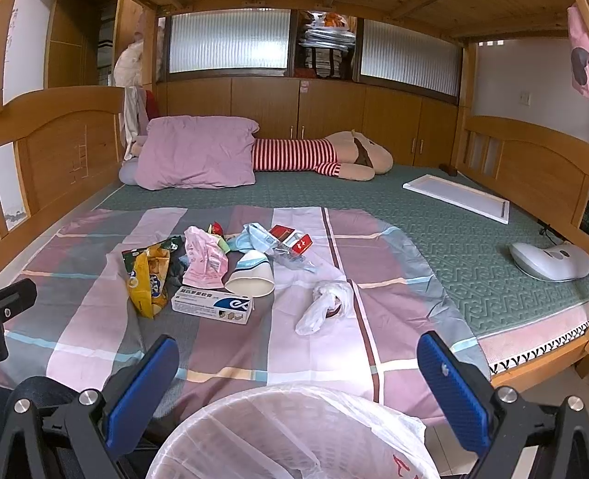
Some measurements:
The distance separating point (236, 209) and the tipped paper cup at (252, 274) is roughly 39 cm.
The distance separating the yellow snack bag at (146, 280) and the white-and-blue medicine box at (213, 306) is roughly 12 cm.
The distance separating point (112, 130) and the crumpled white plastic bag at (324, 306) is roughly 120 cm.
The distance separating point (165, 477) and point (127, 348) is roughly 22 cm.
The distance separating point (484, 362) and point (230, 242) is roughly 55 cm.
As far as I can tell, the white-and-blue medicine box at (213, 306) is 44 cm from the camera.
Between the tipped paper cup at (252, 274) and the yellow snack bag at (146, 280), the nearer to the camera turns out to be the yellow snack bag.
In this photo, of the crumpled white plastic bag at (324, 306) and point (236, 209), the one closer to the camera is the crumpled white plastic bag at (324, 306).
